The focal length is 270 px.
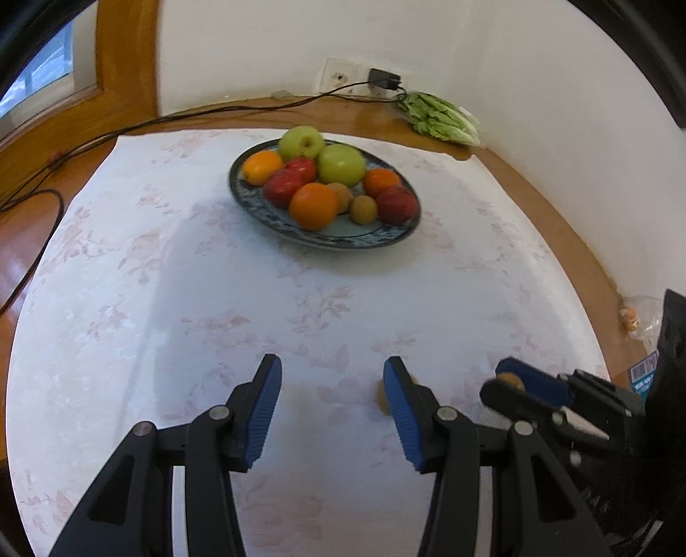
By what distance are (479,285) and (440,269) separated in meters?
0.044

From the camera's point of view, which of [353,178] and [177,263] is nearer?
[177,263]

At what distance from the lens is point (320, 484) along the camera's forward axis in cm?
10.7

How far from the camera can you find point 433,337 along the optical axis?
0.180 metres

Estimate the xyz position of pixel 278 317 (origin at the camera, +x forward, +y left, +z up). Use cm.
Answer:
(15.9, 3.9, -2.3)

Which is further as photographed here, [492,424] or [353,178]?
[353,178]

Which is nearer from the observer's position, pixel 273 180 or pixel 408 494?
pixel 408 494

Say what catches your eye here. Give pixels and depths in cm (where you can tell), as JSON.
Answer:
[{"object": "white flowered cloth", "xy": [211, 300], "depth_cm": 15.2}, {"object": "blue patterned plate", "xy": [324, 245], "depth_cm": 17.9}, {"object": "held fruit", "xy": [510, 381]}, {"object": "charger", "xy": [383, 78], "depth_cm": 47.0}]

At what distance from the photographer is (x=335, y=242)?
0.196 meters

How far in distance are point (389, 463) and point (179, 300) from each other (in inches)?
6.24

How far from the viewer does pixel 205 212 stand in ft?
0.640

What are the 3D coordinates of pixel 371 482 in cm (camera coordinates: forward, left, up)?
(11.2, -1.6, -10.8)

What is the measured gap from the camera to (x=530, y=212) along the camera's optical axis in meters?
0.424

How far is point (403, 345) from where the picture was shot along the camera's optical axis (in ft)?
0.557

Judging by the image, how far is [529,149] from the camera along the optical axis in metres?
0.530

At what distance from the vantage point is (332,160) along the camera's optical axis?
0.213m

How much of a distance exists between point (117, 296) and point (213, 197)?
0.385 ft

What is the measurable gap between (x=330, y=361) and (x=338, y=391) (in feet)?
0.060
